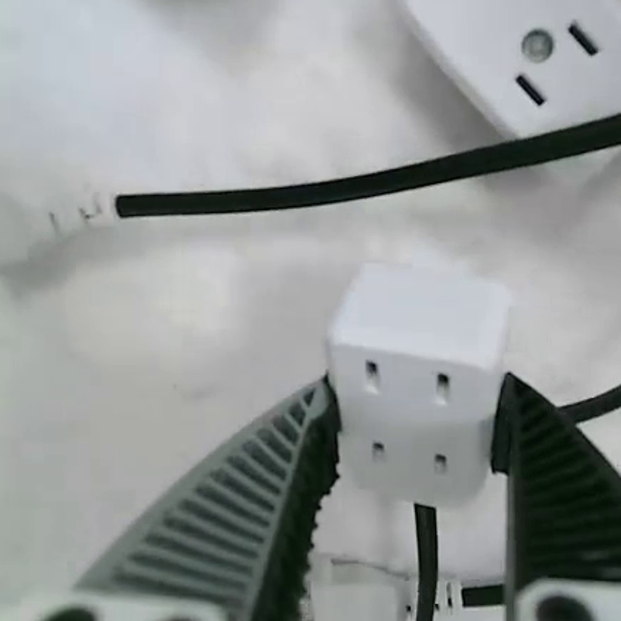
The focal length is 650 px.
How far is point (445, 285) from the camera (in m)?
0.117
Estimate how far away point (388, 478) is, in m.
0.128
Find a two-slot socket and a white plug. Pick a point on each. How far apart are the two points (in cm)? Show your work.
Two-slot socket: at (577, 32), depth ≈ 10.7 cm
White plug: at (418, 336), depth ≈ 11.1 cm
Offset in the image plane ≈ 5.7 cm
Depth offset = 11.1 - 10.7 = 0.4 cm
Straight-line distance = sqrt(offset in the image plane^2 + depth offset^2) = sqrt(5.7^2 + 0.4^2) = 5.7 cm
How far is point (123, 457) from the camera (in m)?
0.153
